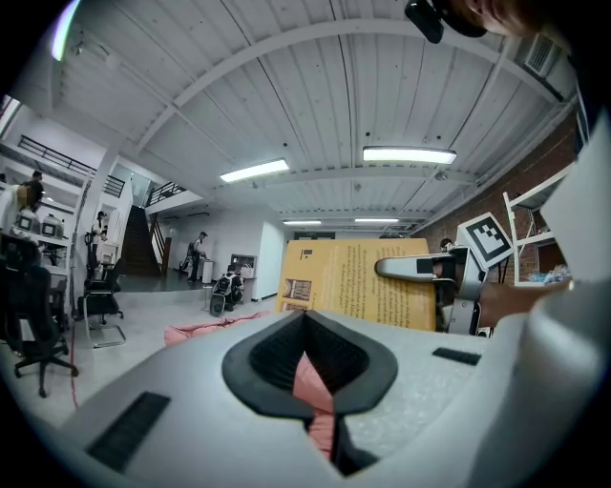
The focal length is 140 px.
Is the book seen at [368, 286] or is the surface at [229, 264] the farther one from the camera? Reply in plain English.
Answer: Of the pair the book seen at [368, 286] and the surface at [229, 264], the one farther out is the surface at [229, 264].
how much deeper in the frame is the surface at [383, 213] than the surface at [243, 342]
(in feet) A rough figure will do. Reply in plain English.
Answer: The offset in depth of the surface at [383, 213] relative to the surface at [243, 342] is 13 ft.
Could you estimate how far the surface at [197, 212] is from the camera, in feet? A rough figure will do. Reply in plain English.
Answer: The estimated depth of the surface at [197, 212] from the camera is 14 ft.
